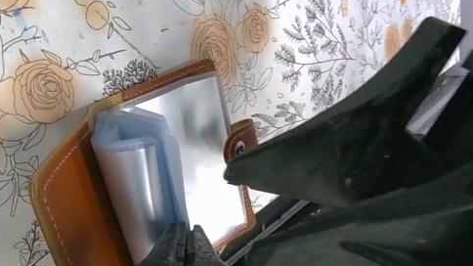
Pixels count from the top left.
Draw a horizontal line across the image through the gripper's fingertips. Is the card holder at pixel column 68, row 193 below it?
no
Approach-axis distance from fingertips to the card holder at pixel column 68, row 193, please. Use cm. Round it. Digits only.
1
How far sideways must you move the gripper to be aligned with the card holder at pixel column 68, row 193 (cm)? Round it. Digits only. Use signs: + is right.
-4
